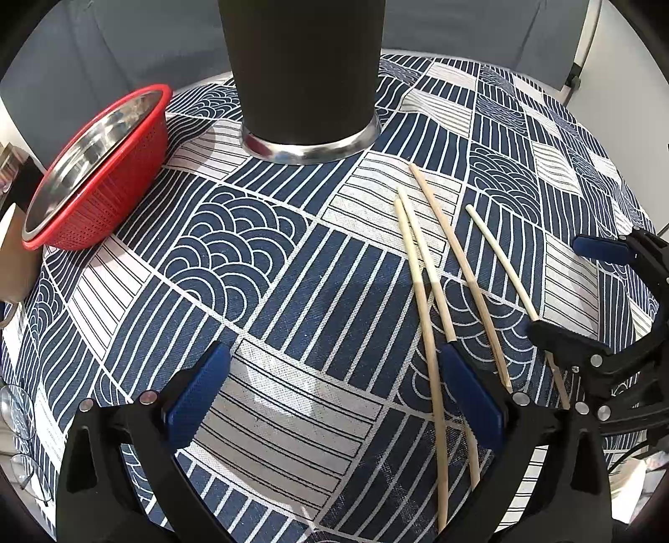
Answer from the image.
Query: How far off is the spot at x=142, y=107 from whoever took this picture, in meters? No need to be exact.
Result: About 0.14 meters
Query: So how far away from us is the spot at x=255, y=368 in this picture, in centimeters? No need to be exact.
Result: About 11 centimeters
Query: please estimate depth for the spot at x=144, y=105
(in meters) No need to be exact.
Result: About 0.14 meters
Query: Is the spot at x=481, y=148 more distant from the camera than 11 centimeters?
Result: Yes
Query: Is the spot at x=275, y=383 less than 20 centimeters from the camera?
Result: Yes
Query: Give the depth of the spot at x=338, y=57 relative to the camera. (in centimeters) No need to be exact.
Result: About 11 centimeters
